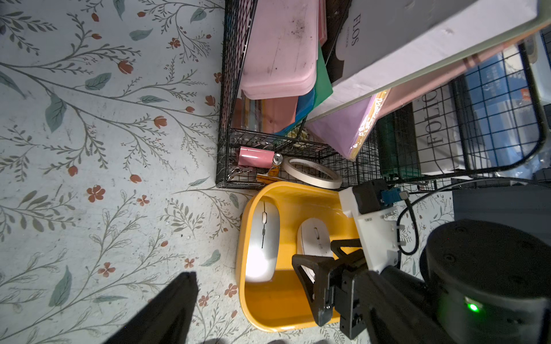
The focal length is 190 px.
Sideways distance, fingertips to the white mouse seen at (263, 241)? left by 0.016 m
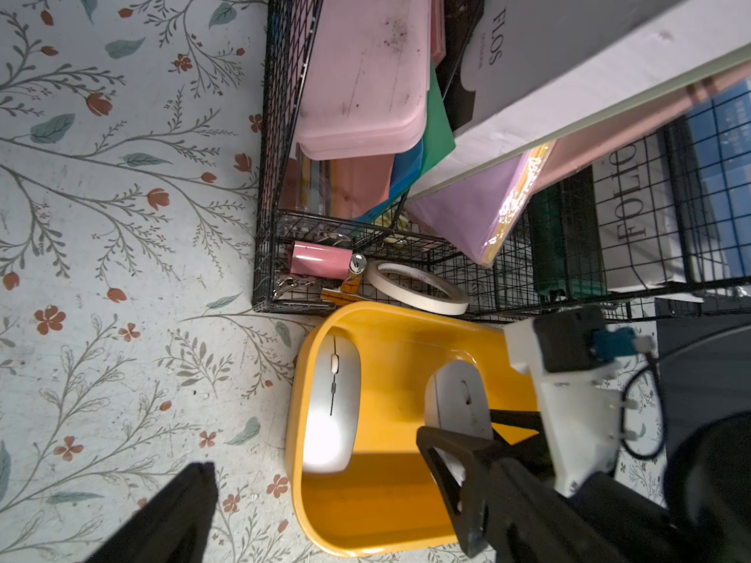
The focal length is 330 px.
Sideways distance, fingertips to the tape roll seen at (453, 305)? right by 0.085 m
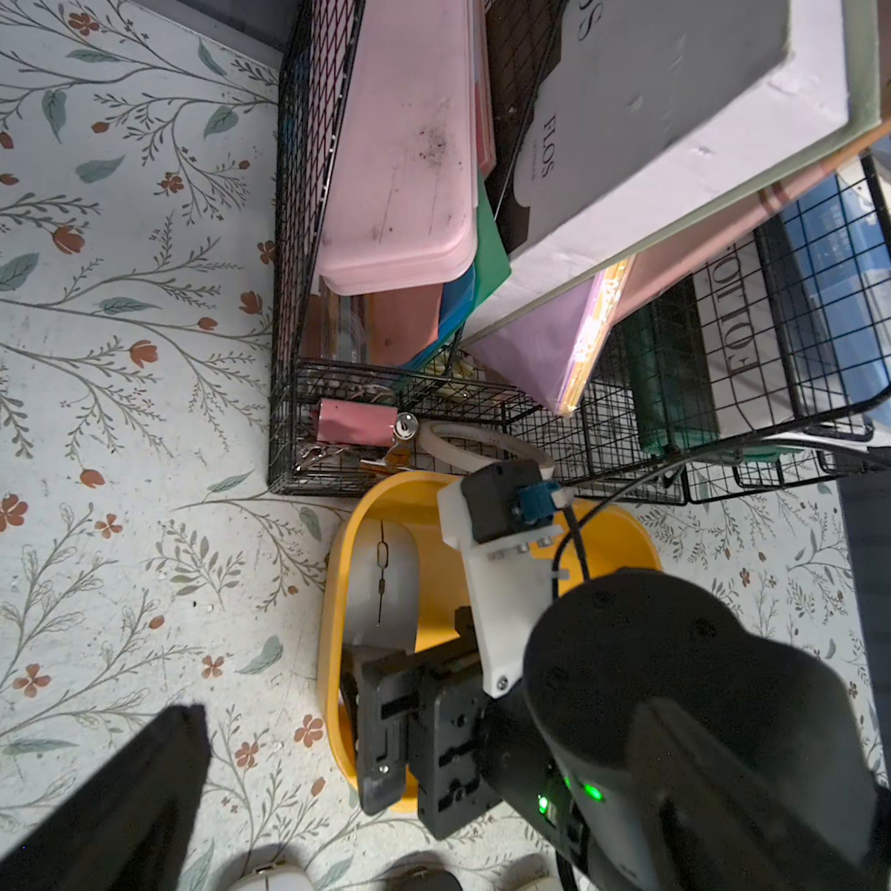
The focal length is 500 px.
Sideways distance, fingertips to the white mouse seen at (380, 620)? left by 0.019 m
